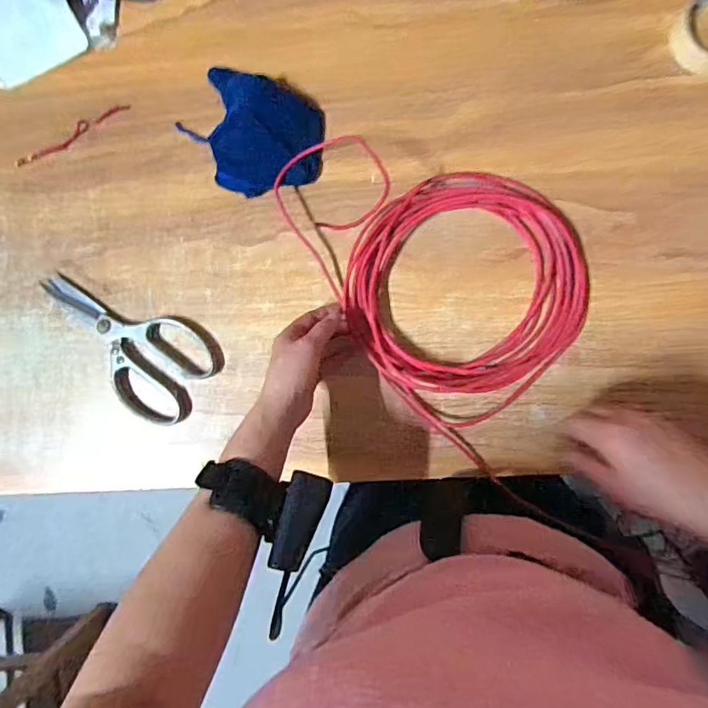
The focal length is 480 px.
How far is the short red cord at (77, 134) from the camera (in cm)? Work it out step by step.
Edge pixels: (22, 167), (120, 104)
Real size parallel to the image plane ≈ 13.6 cm
Size in pixels = √((120 − 22)² + (167 − 104)²) = 117 px
Depth = focal length × real size ÷ size in pixels = 480 × 13.6 ÷ 117 = 55.8 cm
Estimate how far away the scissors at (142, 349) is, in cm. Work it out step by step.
Edge pixels: (40, 286), (188, 392)
Real size parallel to the image plane ≈ 20.0 cm
Size in pixels = √((188 − 40)² + (392 − 286)²) = 182 px
Depth = focal length × real size ÷ size in pixels = 480 × 20.0 ÷ 182 = 52.7 cm
